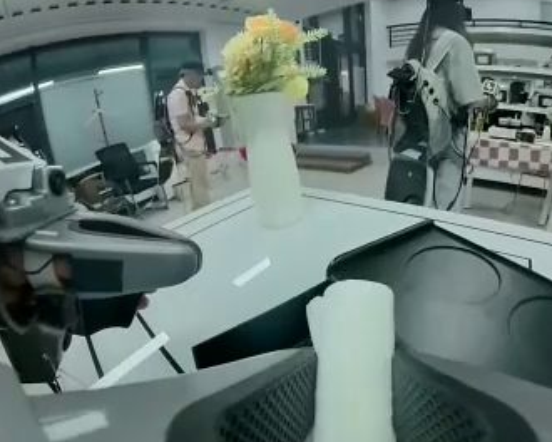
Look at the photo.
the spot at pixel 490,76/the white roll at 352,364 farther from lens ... the spot at pixel 490,76
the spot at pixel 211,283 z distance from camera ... 0.36 metres
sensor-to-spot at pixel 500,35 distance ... 1.68 metres
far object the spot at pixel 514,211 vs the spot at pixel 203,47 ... the spot at pixel 203,47
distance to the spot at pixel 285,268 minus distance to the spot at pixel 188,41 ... -3.76 metres
